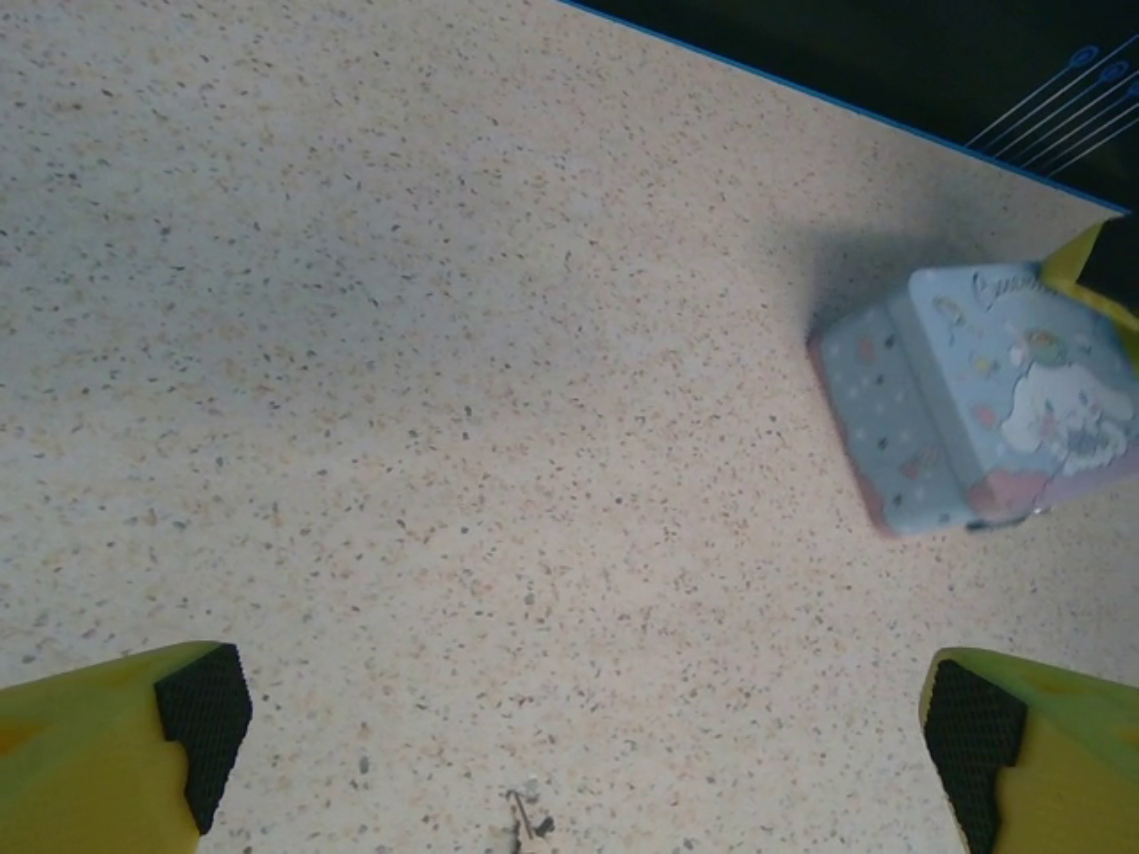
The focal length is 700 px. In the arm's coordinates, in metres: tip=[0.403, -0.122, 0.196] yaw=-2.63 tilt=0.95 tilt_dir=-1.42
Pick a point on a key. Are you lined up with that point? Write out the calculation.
Key: at (520, 821)
Going straight down, the gripper lands at: (356, 699)
Offset right in the image: about 0.065 m
Offset up in the image: about -0.041 m
Image right, in the arm's axes = (cos(yaw), sin(yaw)) = (cos(-2.63), sin(-2.63)) = (-0.872, -0.490)
Image up, in the arm's axes = (-sin(yaw), cos(yaw)) = (0.490, -0.872)
Move = offset right * image right + offset up * image up = 0.065 * (-0.872, -0.490) + (-0.041) * (0.490, -0.872) = (-0.077, 0.004) m
Target = tip + move = (0.403, -0.122) + (-0.077, 0.004) = (0.326, -0.118) m
Length of the move = sqrt((-0.077)^2 + 0.004^2) = 0.077 m
Lined up (within 0.02 m)? 0.077 >= 0.02, so no
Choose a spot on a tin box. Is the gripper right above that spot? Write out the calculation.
Tin box: at (979, 418)
Going straight down, the gripper lands at: (356, 699)
Offset right in the image: about 0.262 m
Offset up in the image: about 0.128 m
Image right, in the arm's axes = (cos(yaw), sin(yaw)) = (cos(-2.63), sin(-2.63)) = (-0.872, -0.490)
Image up, in the arm's axes = (-sin(yaw), cos(yaw)) = (0.490, -0.872)
Move = offset right * image right + offset up * image up = 0.262 * (-0.872, -0.490) + 0.128 * (0.490, -0.872) = (-0.166, -0.240) m
Target = tip + move = (0.403, -0.122) + (-0.166, -0.240) = (0.237, -0.362) m
Length of the move = sqrt((-0.166)^2 + (-0.240)^2) = 0.292 m
Lined up (within 0.02 m)? 0.292 >= 0.02, so no
